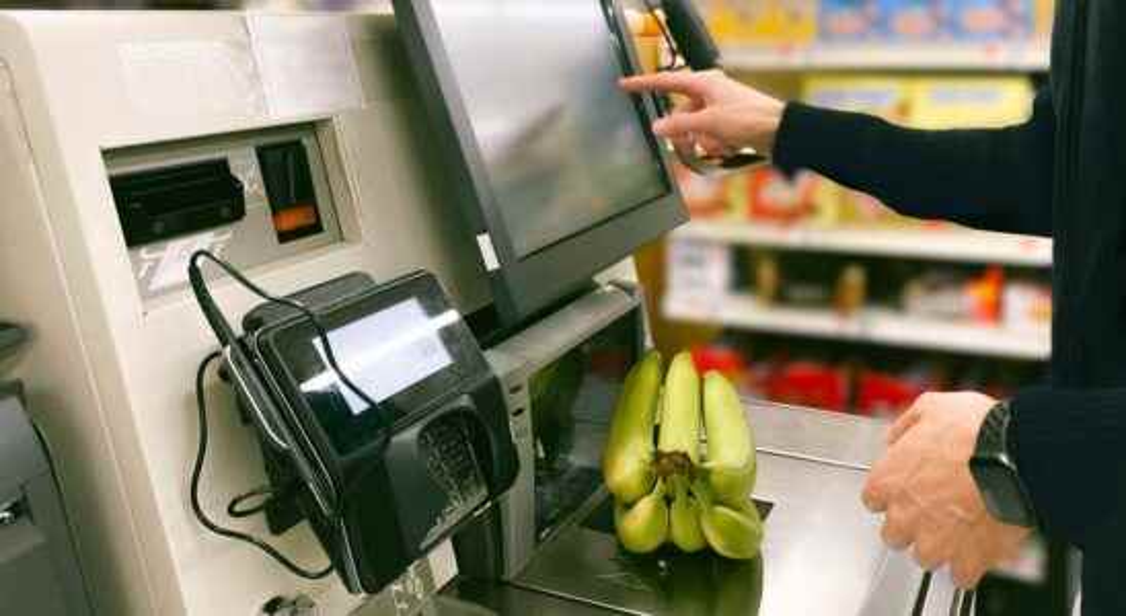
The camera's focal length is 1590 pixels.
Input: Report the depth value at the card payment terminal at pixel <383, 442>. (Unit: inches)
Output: The camera is 45.6 inches from the card payment terminal at pixel <383, 442>.
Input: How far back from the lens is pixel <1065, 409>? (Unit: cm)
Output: Somewhere near 117.9 centimetres.
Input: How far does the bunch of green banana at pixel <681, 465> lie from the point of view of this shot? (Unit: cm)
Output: I'd say 131.9 centimetres.
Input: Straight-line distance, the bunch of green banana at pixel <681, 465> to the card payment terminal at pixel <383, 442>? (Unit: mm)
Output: Roughly 281 millimetres.
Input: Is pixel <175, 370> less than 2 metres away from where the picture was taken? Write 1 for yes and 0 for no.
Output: 1
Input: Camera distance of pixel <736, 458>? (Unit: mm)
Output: Approximately 1310 millimetres.
